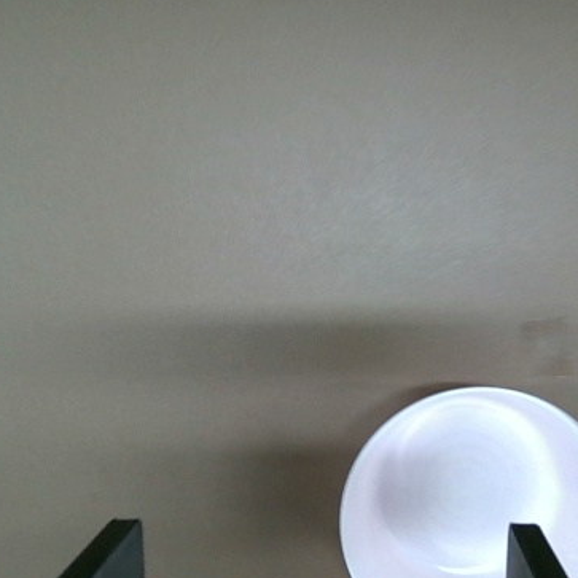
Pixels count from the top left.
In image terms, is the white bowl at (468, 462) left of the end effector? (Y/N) N
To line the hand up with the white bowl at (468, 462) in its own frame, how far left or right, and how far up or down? You'd move 6.0 centimeters to the right and 2.9 centimeters down.
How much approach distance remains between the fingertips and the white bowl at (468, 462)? About 13.6 centimeters along the axis.
